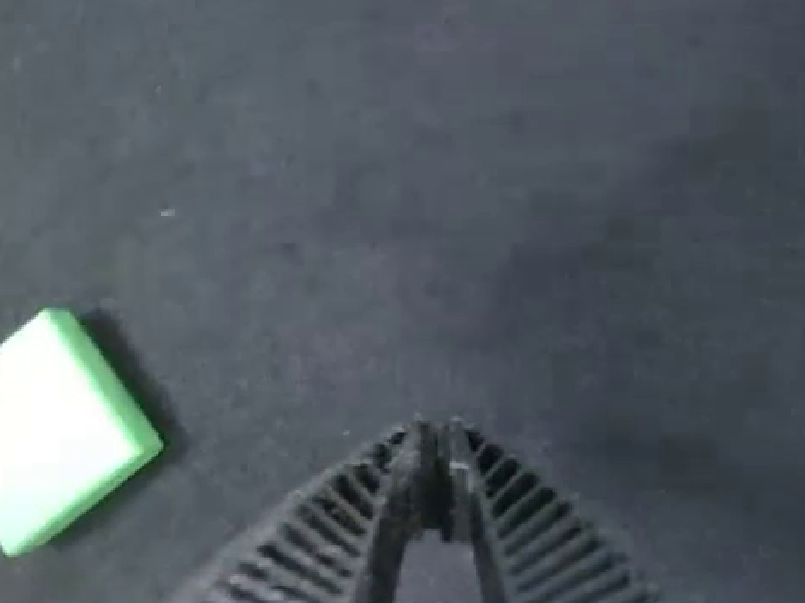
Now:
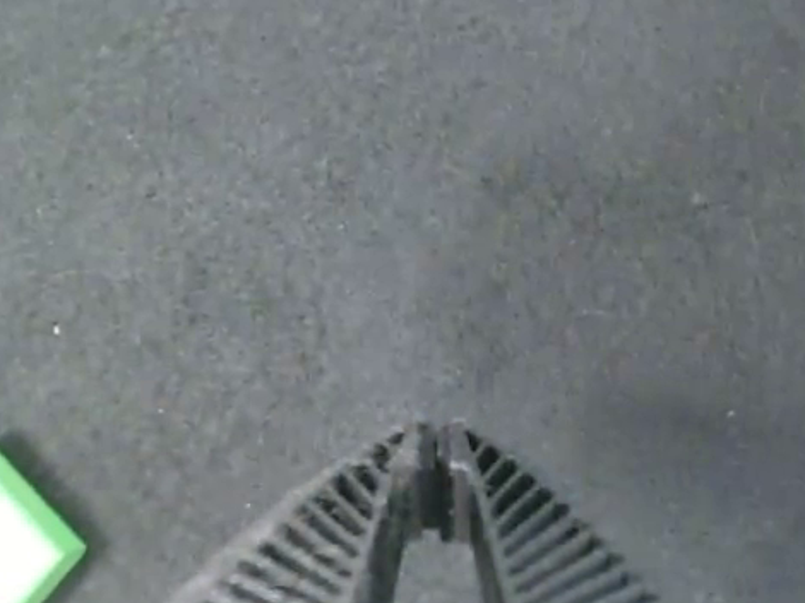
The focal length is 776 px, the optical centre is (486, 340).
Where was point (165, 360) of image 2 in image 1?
[281, 266]
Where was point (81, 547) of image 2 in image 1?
[158, 445]
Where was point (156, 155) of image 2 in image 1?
[307, 47]
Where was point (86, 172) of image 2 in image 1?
[226, 51]
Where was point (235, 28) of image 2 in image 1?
out of view
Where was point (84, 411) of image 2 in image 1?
[184, 304]
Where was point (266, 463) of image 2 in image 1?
[373, 392]
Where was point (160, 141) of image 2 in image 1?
[313, 33]
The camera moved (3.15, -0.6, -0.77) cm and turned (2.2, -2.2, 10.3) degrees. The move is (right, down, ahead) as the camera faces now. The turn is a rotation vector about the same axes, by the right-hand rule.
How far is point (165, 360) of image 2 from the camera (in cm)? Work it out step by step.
Match in image 1: (281, 266)
Lens distortion: small
Without the rotation = (281, 266) rotated by (-2.2, 2.2, -10.3) degrees = (306, 331)
Parallax in x = 306 − 165 = 141 px
Pixels from centre = 306 − 486 = -180 px
Depth = (focal length × move right − pixels from centre × move ahead) ÷ parallax = (776 × 3.15 − (-180) × (-0.77)) ÷ 141 = (2444.4 − 138.6) ÷ 141 = 2305.8 ÷ 141 = 16.4 cm
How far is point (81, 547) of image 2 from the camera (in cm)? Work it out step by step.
Match in image 1: (158, 445)
Lens distortion: small
Without the rotation = (158, 445) rotated by (-2.2, 2.2, -10.3) degrees = (217, 528)
Parallax in x = 217 − 81 = 136 px
Pixels from centre = 217 − 486 = -269 px
Depth = (focal length × move right − pixels from centre × move ahead) ÷ parallax = (776 × 3.15 − (-269) × (-0.77)) ÷ 136 = (2444.4 − 207.13) ÷ 136 = 2237.27 ÷ 136 = 16.5 cm
